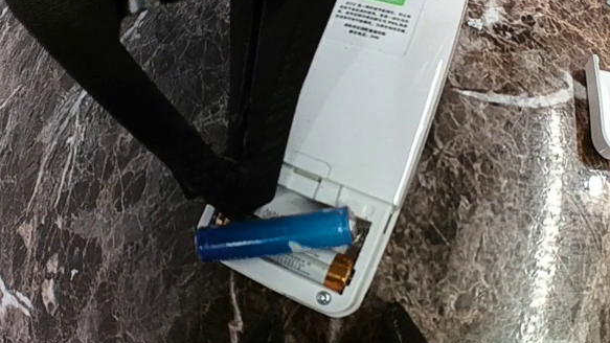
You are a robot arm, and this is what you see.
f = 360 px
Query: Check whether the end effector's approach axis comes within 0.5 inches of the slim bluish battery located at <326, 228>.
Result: no
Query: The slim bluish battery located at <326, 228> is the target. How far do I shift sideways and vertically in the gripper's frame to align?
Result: 0.1 inches left and 1.1 inches up
